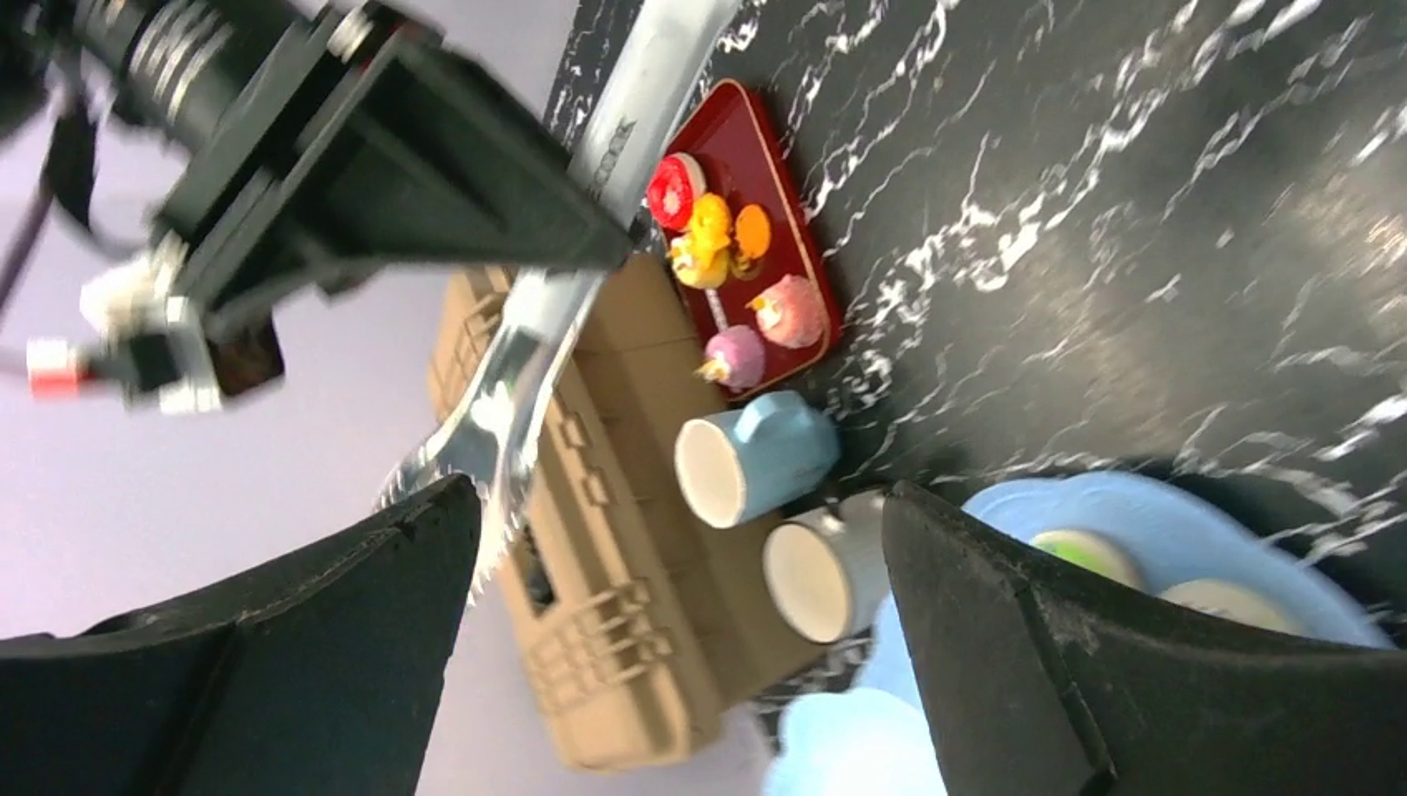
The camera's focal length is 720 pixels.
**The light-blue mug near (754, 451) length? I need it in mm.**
128 mm

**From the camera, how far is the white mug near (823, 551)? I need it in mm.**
468 mm

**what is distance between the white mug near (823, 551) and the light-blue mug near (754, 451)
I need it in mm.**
87 mm

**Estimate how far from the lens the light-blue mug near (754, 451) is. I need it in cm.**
51.2 cm

